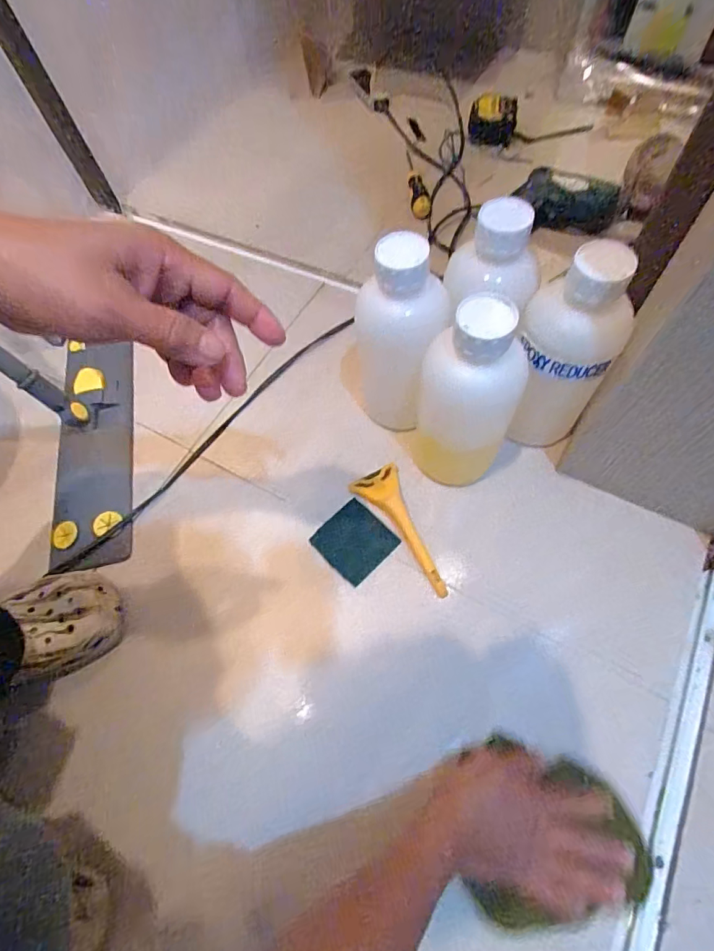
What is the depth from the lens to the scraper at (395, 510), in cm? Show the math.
Edges: (373, 471), (442, 598)
True size parallel to the image plane ≈ 16.2 cm
Apparent size = √((442 - 373)² + (598 - 471)²) = 145 px
Focal length ≈ 450 px
Depth = focal length × true size / apparent size = 450 × 16.2 / 145 = 50.3 cm
